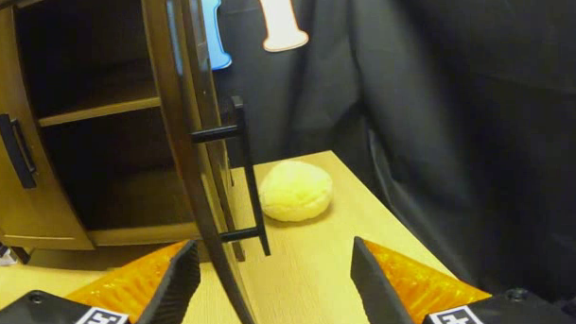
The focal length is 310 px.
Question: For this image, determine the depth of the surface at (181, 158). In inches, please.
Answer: Around 6.0 in.

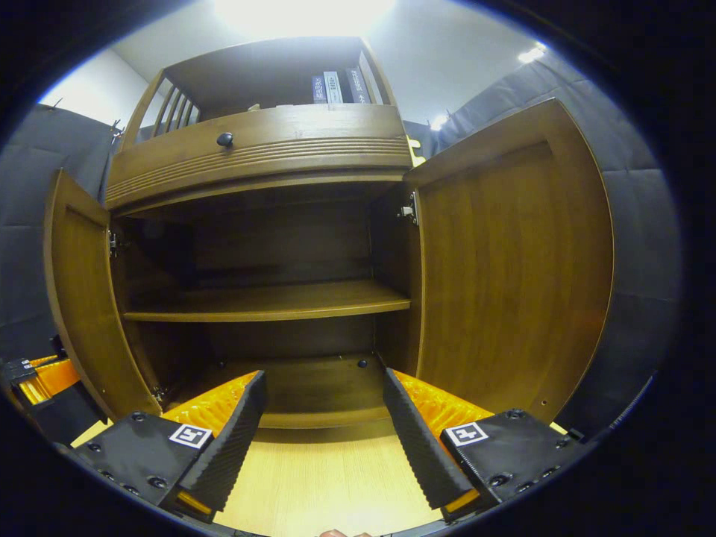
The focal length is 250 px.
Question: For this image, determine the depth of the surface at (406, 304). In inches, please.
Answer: Around 8.6 in.

